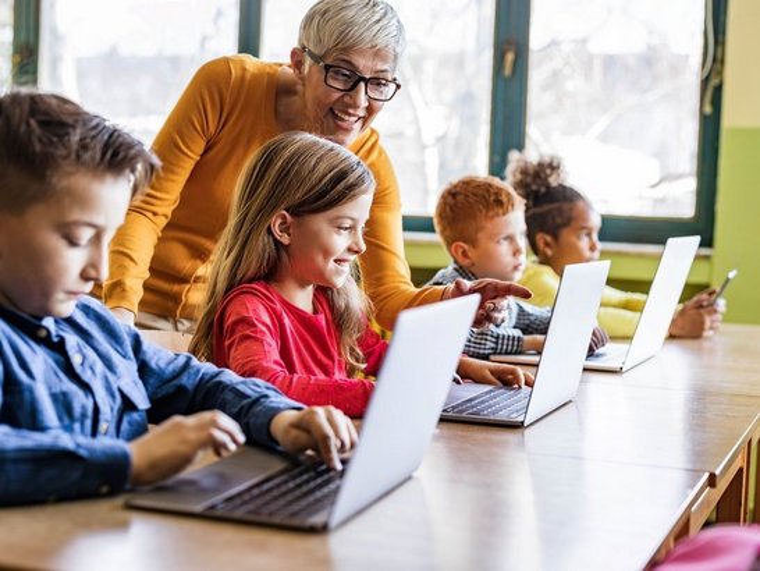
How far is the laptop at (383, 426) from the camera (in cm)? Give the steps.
Edge pixels: (152, 508), (475, 295)
True size ~ 36.3 cm
Size in pixels = sqrt((475 - 152)**2 + (508 - 295)**2) = 387 px
Focal length ~ 1300 px
Depth = focal length * true size / size in pixels = 1300 * 36.3 / 387 = 121.9 cm
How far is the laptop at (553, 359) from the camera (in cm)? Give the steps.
Edge pixels: (608, 260), (450, 420)
True size ~ 32.1 cm
Size in pixels = sqrt((608 - 450)**2 + (420 - 260)**2) = 225 px
Depth = focal length * true size / size in pixels = 1300 * 32.1 / 225 = 185.5 cm
